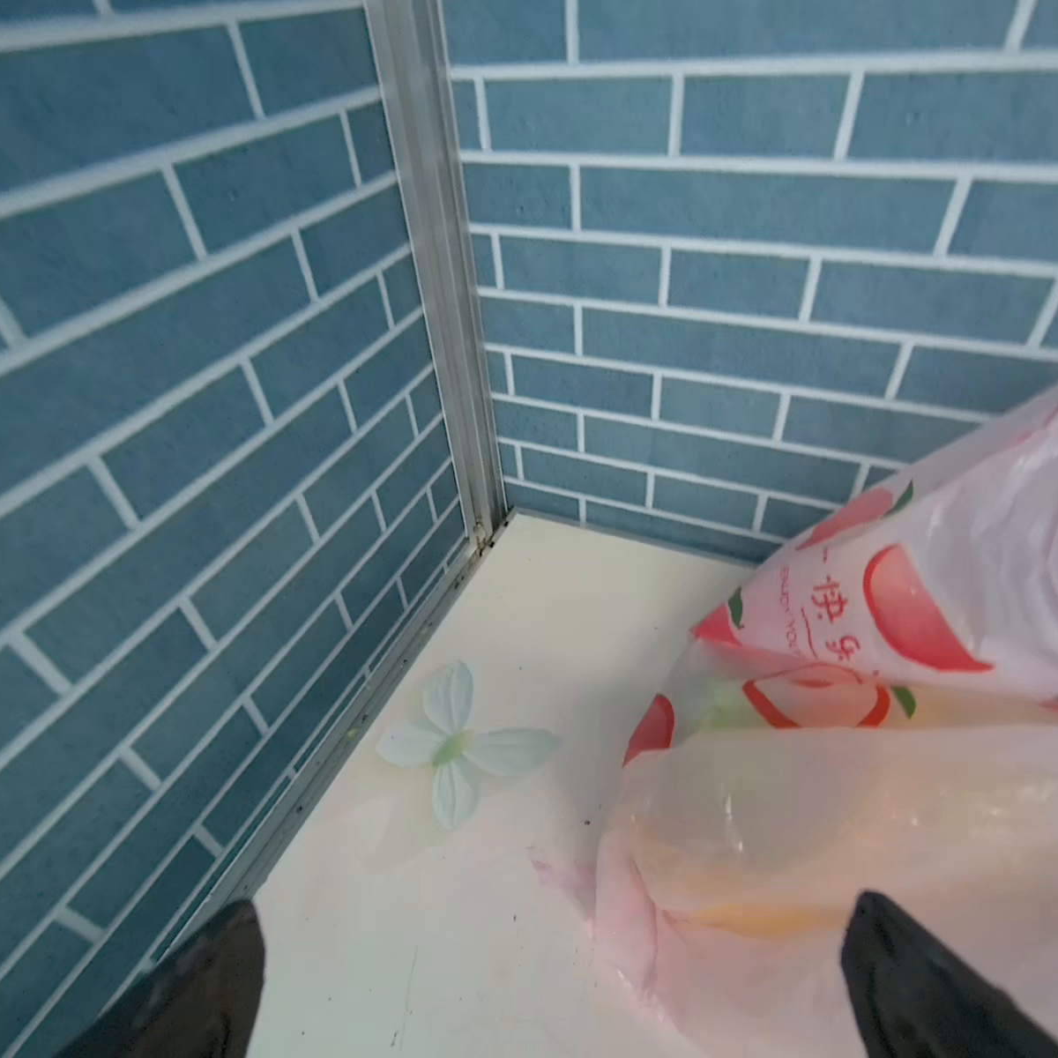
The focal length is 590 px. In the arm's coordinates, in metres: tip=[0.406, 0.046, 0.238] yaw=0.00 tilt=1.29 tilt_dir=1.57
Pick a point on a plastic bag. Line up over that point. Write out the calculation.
Plastic bag: at (1052, 651)
Where the gripper would land: below the image
Offset right in the image ≈ 0.176 m
Offset up in the image ≈ 0.098 m
Image right, in the arm's axes = (cos(yaw), sin(yaw)) = (cos(0.00), sin(0.00)) = (1.000, 0.000)
Image up, in the arm's axes = (-sin(yaw), cos(yaw)) = (0.000, 1.000)
Move = offset right · image right + offset up · image up = 0.176 · (1.000, 0.000) + 0.098 · (0.000, 1.000) = (0.176, 0.098) m
Goal = tip + move = (0.406, 0.046) + (0.176, 0.098) = (0.582, 0.144) m
Length of the move = √(0.176² + 0.098²) = 0.201 m
Lined up already (within 0.02 m)? 0.201 ≥ 0.02, so no
